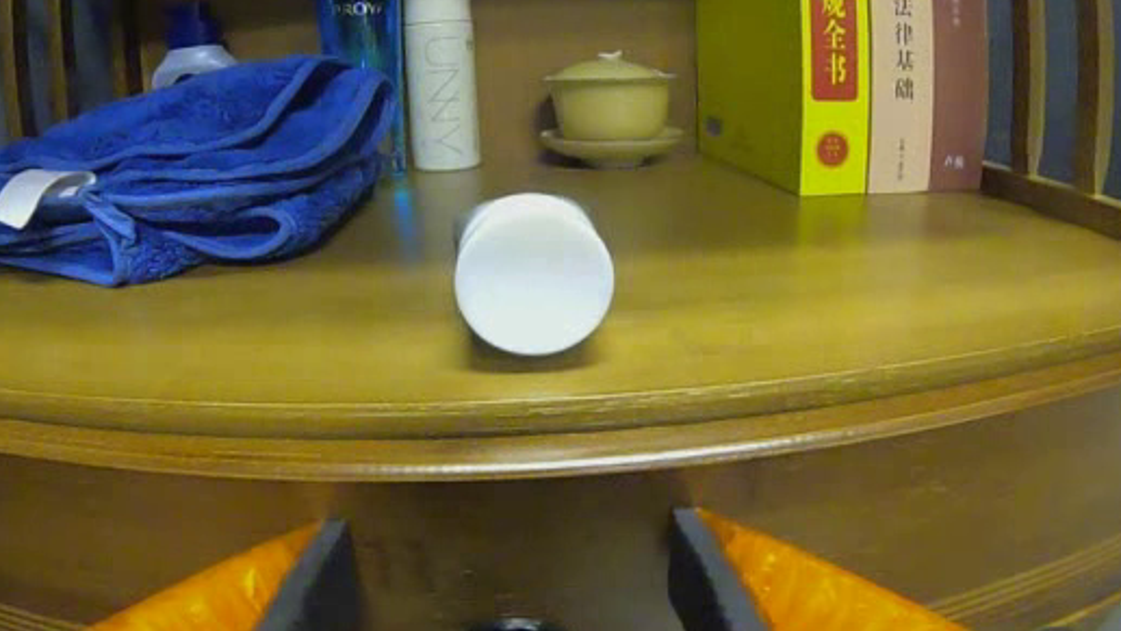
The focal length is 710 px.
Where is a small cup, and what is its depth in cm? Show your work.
Location: (527, 241)
Edges: (454, 274), (612, 274)
Size in the image = 612 - 454 = 158 px
True size: about 3.7 cm
Depth = focal length * true size / size in the image = 710 * 3.7 / 158 = 16.6 cm
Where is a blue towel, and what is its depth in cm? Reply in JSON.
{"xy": [239, 155], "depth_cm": 26.2}
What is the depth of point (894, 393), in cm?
15.4
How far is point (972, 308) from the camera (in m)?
0.185
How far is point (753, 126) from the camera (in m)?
0.396
